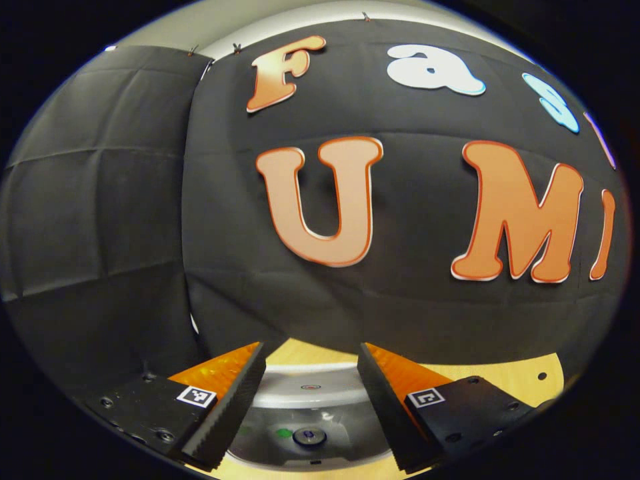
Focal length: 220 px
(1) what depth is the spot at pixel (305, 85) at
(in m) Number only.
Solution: 0.449
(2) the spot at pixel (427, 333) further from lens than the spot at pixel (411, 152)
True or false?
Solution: True
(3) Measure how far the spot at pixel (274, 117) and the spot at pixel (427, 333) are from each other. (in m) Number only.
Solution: 0.792
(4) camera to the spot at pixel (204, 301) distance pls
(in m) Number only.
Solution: 0.688
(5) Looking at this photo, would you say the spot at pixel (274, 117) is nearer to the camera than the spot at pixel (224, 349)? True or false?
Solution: True
